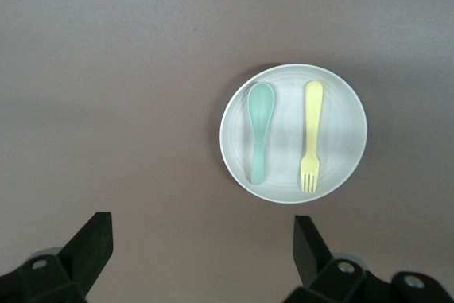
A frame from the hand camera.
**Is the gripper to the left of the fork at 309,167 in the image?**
yep

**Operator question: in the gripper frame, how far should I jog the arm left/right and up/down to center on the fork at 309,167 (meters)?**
right: 0.135 / down: 0.037

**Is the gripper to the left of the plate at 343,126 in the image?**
yep

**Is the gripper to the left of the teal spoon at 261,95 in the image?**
yep

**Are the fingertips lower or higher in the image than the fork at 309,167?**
lower

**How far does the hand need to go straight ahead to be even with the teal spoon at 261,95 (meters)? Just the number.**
0.258

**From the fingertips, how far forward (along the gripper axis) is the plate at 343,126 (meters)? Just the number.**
0.272

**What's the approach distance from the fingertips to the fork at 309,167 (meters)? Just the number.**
0.279

